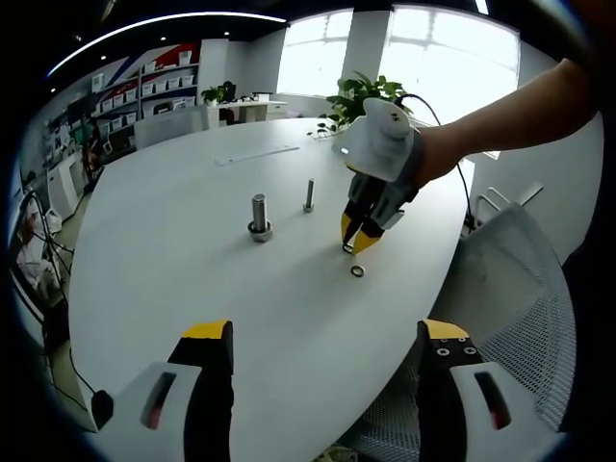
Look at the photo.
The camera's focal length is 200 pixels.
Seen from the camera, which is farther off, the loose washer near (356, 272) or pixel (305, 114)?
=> pixel (305, 114)
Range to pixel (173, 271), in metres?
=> 0.220 metres
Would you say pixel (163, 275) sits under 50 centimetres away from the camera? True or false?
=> true
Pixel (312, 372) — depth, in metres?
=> 0.161 metres
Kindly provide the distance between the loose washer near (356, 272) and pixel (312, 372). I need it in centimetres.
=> 14.3 centimetres
